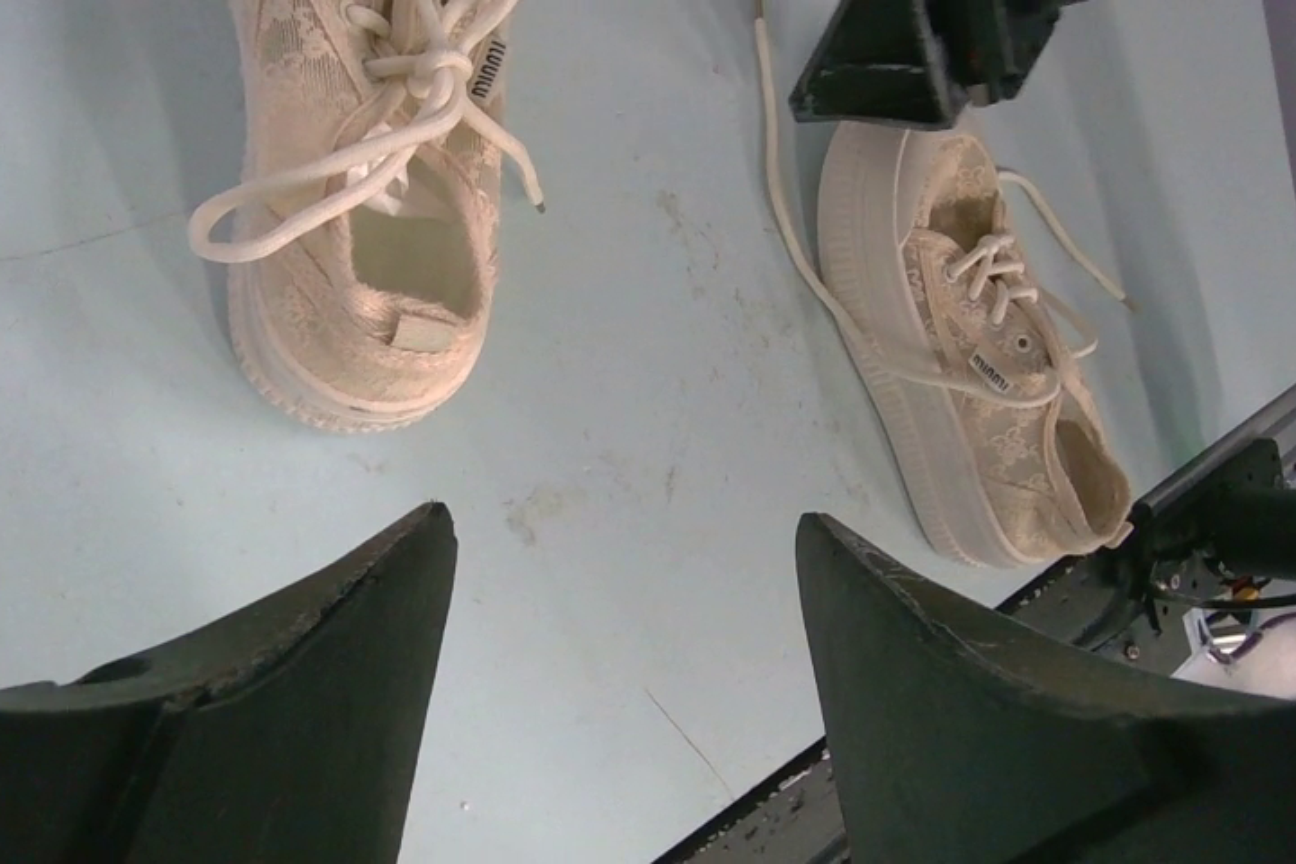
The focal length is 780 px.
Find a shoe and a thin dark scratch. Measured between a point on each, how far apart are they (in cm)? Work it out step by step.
Shoe: pixel (362, 206), depth: about 21.2 cm
Thin dark scratch: pixel (643, 688), depth: about 33.4 cm
Gap across the image: about 19.0 cm
Depth gap = 33.4 - 21.2 = 12.2 cm
Straight-line distance = sqrt(gap across the image^2 + depth gap^2) = sqrt(19.0^2 + 12.2^2) = 22.6 cm
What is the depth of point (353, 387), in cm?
22.6
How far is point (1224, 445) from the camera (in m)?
0.577
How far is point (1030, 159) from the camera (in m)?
0.467
